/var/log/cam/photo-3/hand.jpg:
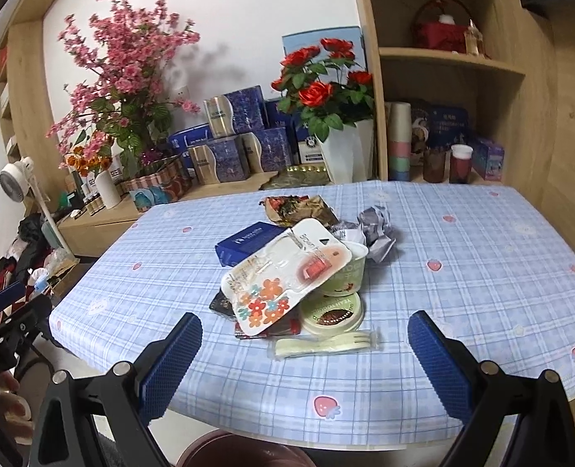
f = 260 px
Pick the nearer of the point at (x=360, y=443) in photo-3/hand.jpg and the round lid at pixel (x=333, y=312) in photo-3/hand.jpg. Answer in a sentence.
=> The point at (x=360, y=443) in photo-3/hand.jpg and the round lid at pixel (x=333, y=312) in photo-3/hand.jpg differ in depth, and the closer of them is the point at (x=360, y=443) in photo-3/hand.jpg.
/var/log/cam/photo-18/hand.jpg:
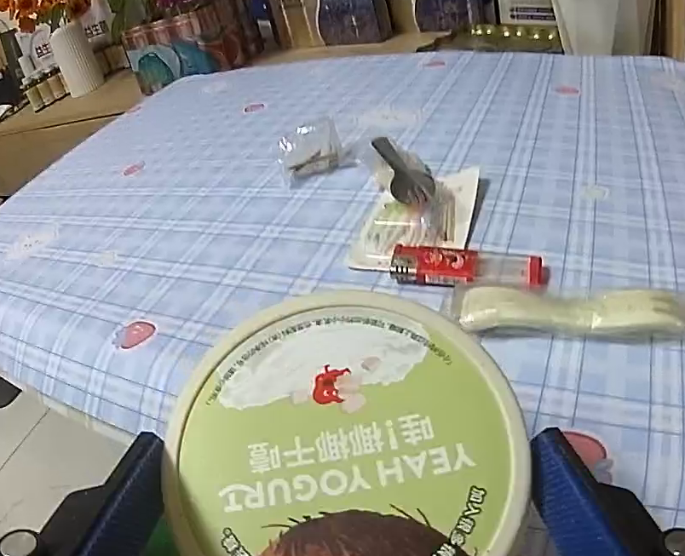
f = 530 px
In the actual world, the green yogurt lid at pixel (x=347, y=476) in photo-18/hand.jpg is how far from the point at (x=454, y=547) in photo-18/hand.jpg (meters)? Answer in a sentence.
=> The green yogurt lid at pixel (x=347, y=476) in photo-18/hand.jpg and the point at (x=454, y=547) in photo-18/hand.jpg are 0.027m apart.
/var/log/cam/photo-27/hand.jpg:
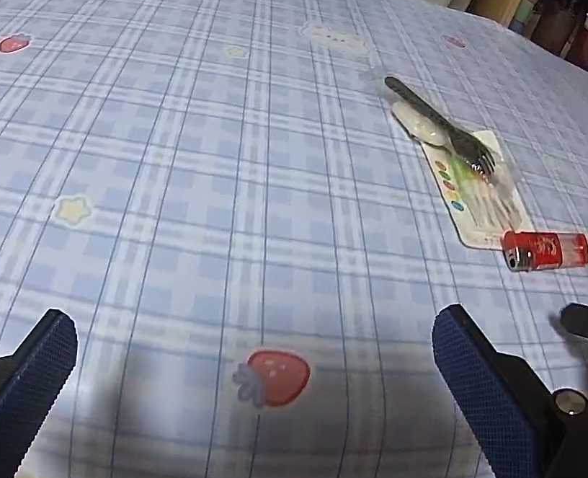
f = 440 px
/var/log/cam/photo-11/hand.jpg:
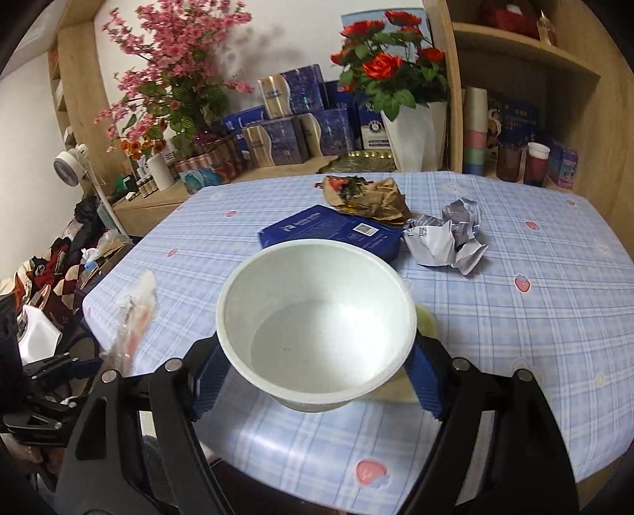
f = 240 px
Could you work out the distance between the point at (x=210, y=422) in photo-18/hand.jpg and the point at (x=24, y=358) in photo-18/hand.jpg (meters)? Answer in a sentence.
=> The distance of the point at (x=210, y=422) in photo-18/hand.jpg from the point at (x=24, y=358) in photo-18/hand.jpg is about 0.308m.
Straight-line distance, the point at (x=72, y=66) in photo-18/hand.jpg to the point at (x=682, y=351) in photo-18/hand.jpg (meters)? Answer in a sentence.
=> In the real scene, the point at (x=72, y=66) in photo-18/hand.jpg and the point at (x=682, y=351) in photo-18/hand.jpg are separated by 1.382m, point to point.
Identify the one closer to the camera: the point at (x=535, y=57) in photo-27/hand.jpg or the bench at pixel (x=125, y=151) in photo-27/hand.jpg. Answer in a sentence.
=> Between the bench at pixel (x=125, y=151) in photo-27/hand.jpg and the point at (x=535, y=57) in photo-27/hand.jpg, the nearer to the camera turns out to be the bench at pixel (x=125, y=151) in photo-27/hand.jpg.
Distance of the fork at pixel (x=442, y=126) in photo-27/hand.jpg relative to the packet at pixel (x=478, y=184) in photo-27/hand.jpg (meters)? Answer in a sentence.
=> The fork at pixel (x=442, y=126) in photo-27/hand.jpg lies at a distance from the packet at pixel (x=478, y=184) in photo-27/hand.jpg of about 0.049m.
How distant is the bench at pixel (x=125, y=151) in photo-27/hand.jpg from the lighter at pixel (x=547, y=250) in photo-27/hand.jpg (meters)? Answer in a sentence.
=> The lighter at pixel (x=547, y=250) in photo-27/hand.jpg and the bench at pixel (x=125, y=151) in photo-27/hand.jpg sit about 0.256m from each other.
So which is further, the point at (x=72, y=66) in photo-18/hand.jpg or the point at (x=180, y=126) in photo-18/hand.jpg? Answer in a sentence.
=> Of the point at (x=72, y=66) in photo-18/hand.jpg and the point at (x=180, y=126) in photo-18/hand.jpg, the more remote from the camera is the point at (x=72, y=66) in photo-18/hand.jpg.
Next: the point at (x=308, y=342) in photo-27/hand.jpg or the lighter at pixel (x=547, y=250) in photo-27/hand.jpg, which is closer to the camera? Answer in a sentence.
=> Depth-wise, of the point at (x=308, y=342) in photo-27/hand.jpg and the lighter at pixel (x=547, y=250) in photo-27/hand.jpg, the nearer is the point at (x=308, y=342) in photo-27/hand.jpg.
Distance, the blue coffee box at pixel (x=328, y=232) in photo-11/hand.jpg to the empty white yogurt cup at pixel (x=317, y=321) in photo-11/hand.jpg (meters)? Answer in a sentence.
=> The segment joining the blue coffee box at pixel (x=328, y=232) in photo-11/hand.jpg and the empty white yogurt cup at pixel (x=317, y=321) in photo-11/hand.jpg has a length of 0.192m.
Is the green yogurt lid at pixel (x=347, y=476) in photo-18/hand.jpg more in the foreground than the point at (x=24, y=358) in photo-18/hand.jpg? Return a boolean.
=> true
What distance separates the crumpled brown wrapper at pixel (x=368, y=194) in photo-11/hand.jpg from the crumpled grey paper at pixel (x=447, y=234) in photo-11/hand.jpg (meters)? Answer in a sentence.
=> A string stretched from the crumpled brown wrapper at pixel (x=368, y=194) in photo-11/hand.jpg to the crumpled grey paper at pixel (x=447, y=234) in photo-11/hand.jpg would measure 0.121m.
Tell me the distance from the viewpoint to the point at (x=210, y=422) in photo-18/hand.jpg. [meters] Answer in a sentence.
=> The camera sees the point at (x=210, y=422) in photo-18/hand.jpg at a depth of 0.113m.
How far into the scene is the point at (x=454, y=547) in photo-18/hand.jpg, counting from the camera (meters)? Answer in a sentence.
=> The estimated depth of the point at (x=454, y=547) in photo-18/hand.jpg from the camera is 0.093m.
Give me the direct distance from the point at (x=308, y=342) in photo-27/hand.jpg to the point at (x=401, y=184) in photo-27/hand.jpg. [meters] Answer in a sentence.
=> Measured point to point, the point at (x=308, y=342) in photo-27/hand.jpg and the point at (x=401, y=184) in photo-27/hand.jpg are 0.126m apart.
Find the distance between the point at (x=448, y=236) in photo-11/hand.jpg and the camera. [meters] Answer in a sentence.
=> The range from the camera to the point at (x=448, y=236) in photo-11/hand.jpg is 0.238m.
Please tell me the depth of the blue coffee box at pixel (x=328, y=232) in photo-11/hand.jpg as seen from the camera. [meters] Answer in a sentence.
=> In camera coordinates, the blue coffee box at pixel (x=328, y=232) in photo-11/hand.jpg has a depth of 0.312m.
